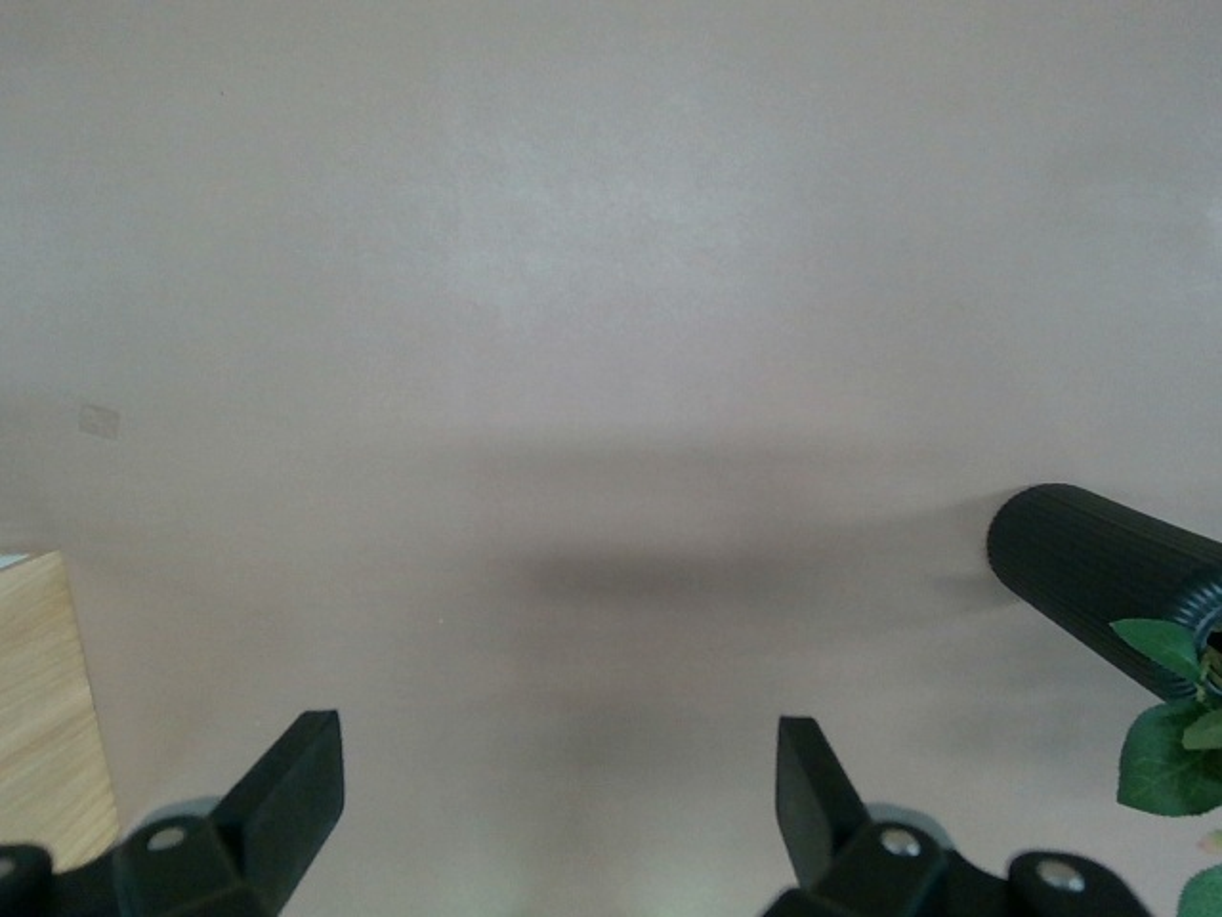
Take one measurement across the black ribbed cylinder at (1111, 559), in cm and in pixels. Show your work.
True size ≈ 9.1 cm
Edge pixels: (1079, 638), (1132, 511)
Apparent size = √((1132 − 1079)² + (638 − 511)²) = 138 px
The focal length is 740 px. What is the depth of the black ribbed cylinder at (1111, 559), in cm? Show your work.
Depth = focal length × true size ÷ apparent size = 740 × 9.1 ÷ 138 = 48.8 cm
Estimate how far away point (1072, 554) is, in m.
0.475
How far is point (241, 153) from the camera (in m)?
0.518
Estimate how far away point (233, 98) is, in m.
0.511
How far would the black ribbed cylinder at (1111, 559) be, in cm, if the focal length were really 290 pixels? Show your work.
Depth = focal length × true size ÷ apparent size = 290 × 9.1 ÷ 138 = 19.1 cm
